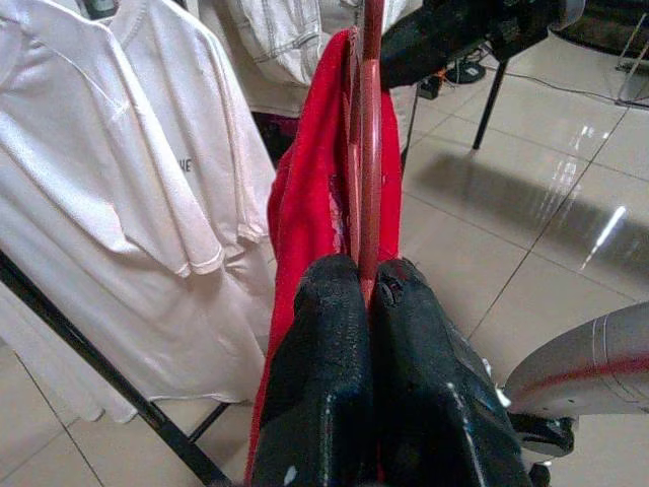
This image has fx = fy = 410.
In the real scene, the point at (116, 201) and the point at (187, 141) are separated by 4.2 inches, point to point.
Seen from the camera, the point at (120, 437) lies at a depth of 33.3 inches.
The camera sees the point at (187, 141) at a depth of 18.6 inches.
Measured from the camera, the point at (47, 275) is 20.6 inches away.
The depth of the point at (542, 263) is 44.9 inches.
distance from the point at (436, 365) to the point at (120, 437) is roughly 38.3 inches
